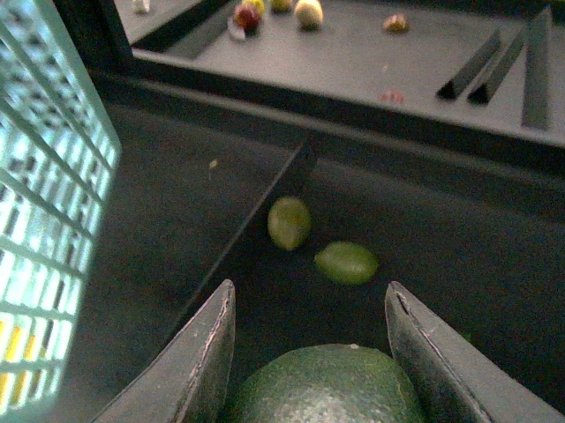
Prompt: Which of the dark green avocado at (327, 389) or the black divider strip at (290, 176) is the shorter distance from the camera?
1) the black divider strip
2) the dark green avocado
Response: 2)

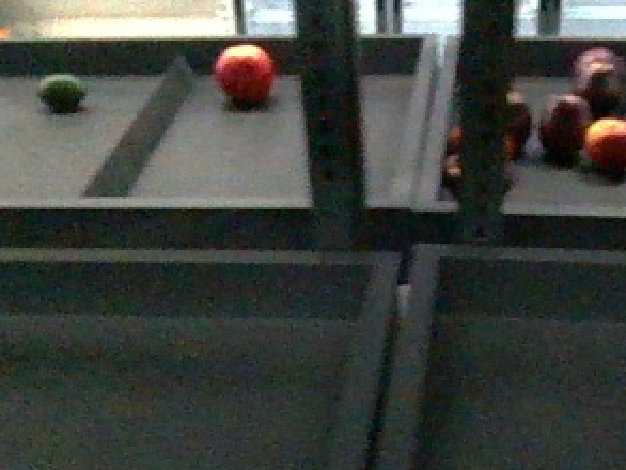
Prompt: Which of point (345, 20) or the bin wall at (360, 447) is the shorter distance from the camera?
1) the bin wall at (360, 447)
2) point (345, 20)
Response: 1)

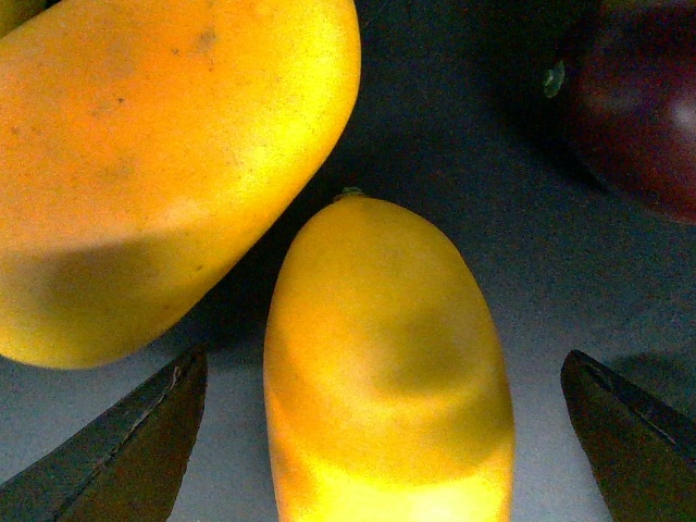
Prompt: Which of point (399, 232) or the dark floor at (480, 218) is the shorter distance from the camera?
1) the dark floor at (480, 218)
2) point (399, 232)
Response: 2)

